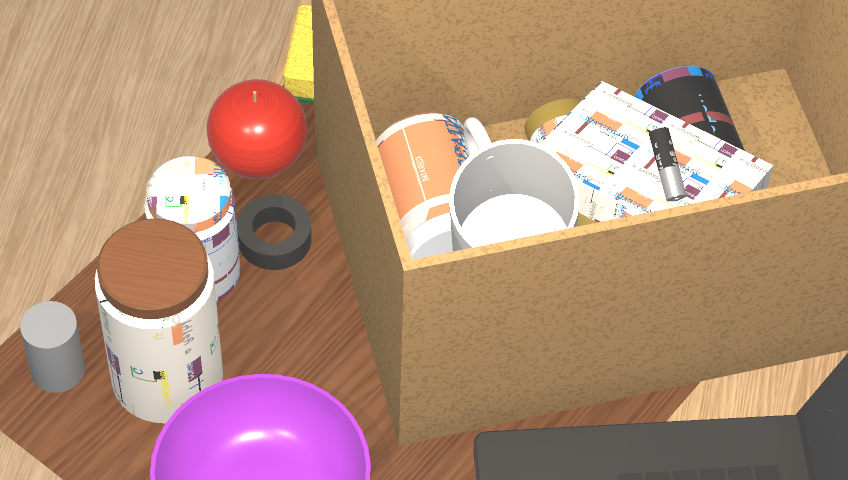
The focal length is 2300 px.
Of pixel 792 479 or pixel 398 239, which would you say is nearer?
pixel 398 239

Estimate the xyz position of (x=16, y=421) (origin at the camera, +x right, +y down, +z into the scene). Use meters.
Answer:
(-0.284, 0.126, 1.605)

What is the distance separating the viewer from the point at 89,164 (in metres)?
2.67

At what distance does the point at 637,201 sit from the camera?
1.58 m

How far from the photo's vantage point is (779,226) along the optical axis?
4.886 ft

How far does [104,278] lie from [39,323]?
0.11m

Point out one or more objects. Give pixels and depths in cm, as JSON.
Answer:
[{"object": "jar", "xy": [158, 316], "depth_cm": 149.3}, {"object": "battery", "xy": [667, 164], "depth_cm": 158.0}]

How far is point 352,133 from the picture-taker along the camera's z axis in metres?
1.52

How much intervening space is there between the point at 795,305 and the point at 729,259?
97mm

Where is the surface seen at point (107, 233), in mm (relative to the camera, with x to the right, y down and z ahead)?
(-359, -7, 2611)

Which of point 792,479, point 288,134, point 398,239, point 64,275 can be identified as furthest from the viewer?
point 64,275

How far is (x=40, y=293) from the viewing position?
2564 mm

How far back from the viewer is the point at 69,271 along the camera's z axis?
2581 mm

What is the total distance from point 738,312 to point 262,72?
1.27 metres

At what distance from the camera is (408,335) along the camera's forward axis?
1484 millimetres

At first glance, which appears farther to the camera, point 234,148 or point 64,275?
point 64,275

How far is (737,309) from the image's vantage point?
61.60 inches

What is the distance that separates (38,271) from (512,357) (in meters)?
1.15
